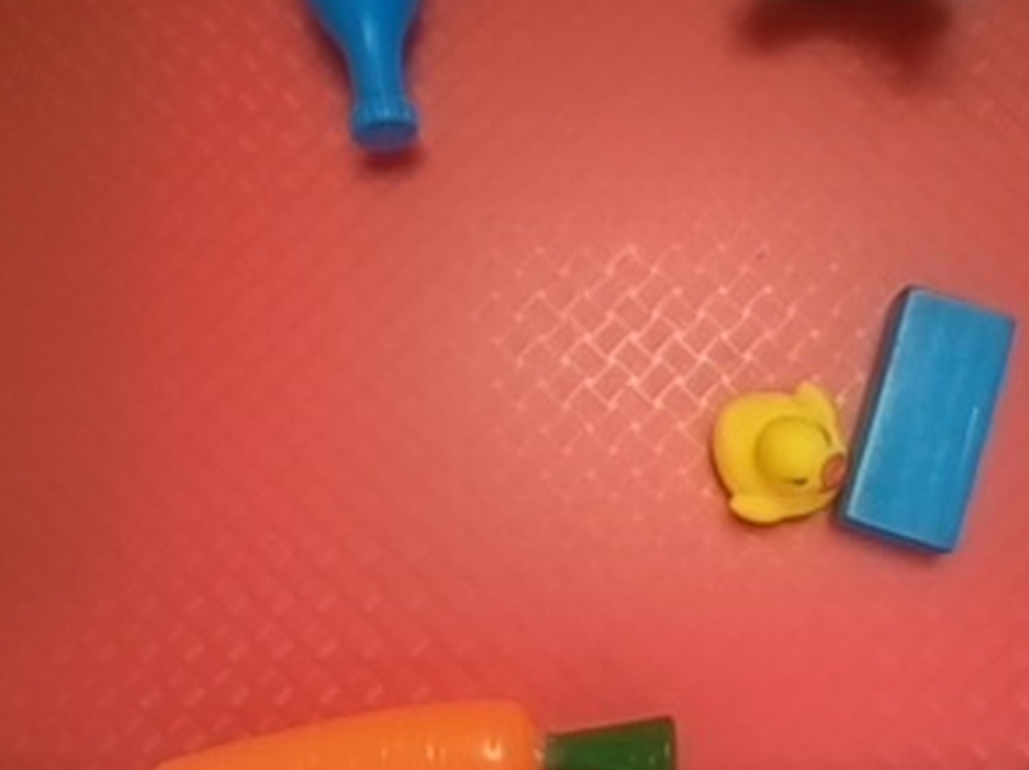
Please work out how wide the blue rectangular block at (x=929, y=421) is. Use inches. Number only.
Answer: 1.2
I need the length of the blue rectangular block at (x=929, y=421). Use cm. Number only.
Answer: 6.3
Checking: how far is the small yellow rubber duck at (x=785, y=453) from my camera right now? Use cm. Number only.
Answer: 27.8
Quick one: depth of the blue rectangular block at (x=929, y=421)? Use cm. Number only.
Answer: 28.5
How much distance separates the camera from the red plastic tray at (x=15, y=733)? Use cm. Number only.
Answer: 29.3
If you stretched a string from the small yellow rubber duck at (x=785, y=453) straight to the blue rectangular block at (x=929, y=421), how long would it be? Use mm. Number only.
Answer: 38
